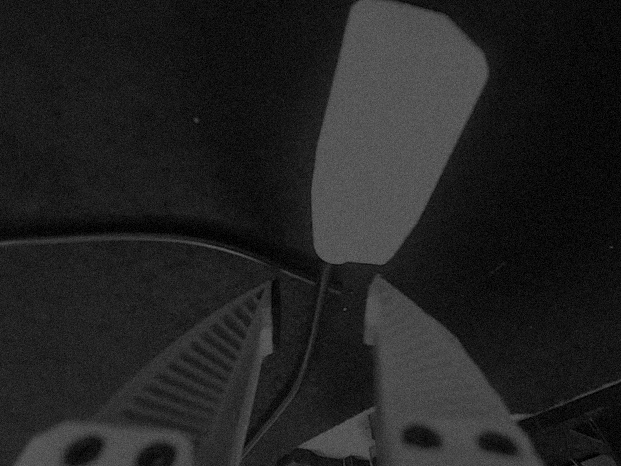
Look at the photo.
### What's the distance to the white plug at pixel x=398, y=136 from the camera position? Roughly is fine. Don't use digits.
nine centimetres

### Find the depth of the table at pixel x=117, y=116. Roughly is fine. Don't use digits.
ten centimetres

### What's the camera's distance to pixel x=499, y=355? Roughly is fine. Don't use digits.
sixteen centimetres

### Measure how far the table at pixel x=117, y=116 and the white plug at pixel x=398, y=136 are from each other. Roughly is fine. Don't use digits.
seven centimetres

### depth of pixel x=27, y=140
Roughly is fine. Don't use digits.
eleven centimetres

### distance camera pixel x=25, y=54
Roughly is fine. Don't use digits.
ten centimetres

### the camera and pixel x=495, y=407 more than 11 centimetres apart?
no

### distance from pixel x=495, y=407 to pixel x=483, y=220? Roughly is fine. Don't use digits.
six centimetres

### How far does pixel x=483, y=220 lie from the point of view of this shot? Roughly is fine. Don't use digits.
thirteen centimetres

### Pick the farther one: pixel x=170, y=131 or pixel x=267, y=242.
pixel x=267, y=242

